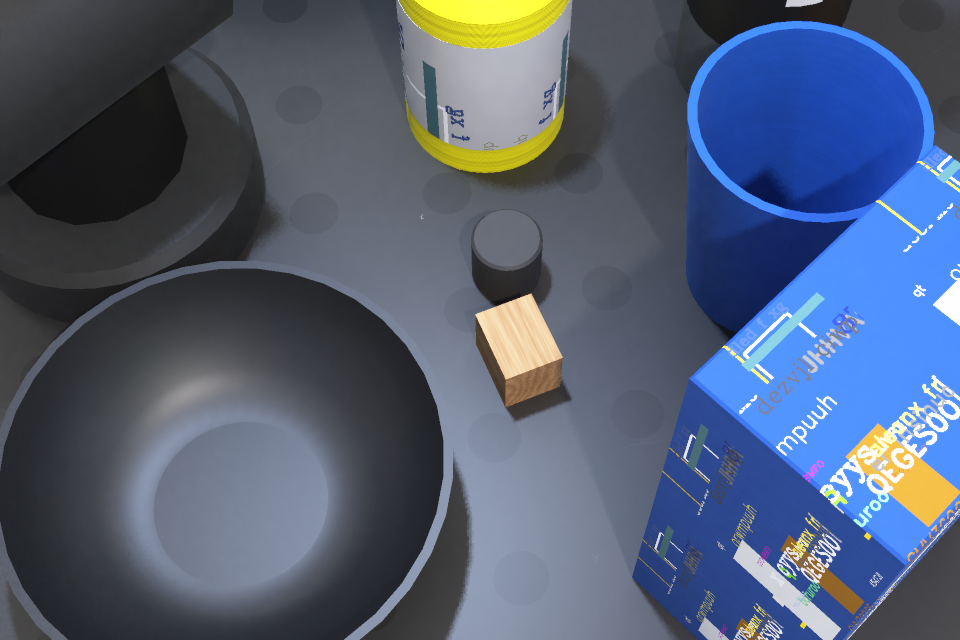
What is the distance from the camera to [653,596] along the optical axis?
0.46 metres

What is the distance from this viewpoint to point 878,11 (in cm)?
56.8

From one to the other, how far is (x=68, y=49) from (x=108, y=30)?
0.01 metres

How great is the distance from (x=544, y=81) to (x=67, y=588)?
0.766 ft

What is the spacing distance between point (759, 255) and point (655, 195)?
0.313 feet

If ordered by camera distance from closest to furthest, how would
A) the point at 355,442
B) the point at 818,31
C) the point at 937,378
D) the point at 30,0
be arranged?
the point at 937,378, the point at 30,0, the point at 818,31, the point at 355,442

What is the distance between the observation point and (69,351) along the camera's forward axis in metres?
0.46

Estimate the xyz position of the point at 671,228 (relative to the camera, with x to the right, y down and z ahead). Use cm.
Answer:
(7.1, -3.4, 52.2)

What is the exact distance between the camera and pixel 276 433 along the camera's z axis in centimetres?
48.1

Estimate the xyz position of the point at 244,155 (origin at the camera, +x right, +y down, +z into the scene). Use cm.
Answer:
(-8.3, -5.8, 49.9)

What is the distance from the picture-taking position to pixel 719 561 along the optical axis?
388 mm

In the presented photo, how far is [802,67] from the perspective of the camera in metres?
0.46

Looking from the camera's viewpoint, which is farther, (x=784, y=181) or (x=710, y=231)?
(x=784, y=181)

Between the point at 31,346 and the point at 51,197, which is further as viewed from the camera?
the point at 31,346

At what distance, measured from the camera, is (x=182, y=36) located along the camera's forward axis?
0.43m

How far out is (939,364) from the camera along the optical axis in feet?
1.06

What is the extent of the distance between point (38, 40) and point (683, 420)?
8.08 inches
